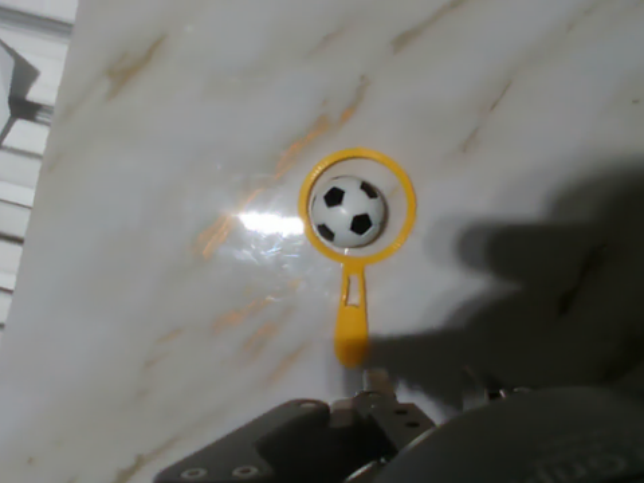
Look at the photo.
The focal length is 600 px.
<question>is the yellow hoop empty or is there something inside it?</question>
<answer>It has a small soccer ball inside it.</answer>
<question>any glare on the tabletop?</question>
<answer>yes, a bright reflection left of the ball</answer>
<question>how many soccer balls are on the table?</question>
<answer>just one</answer>
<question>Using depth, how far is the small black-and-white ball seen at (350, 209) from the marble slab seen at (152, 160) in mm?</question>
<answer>114</answer>
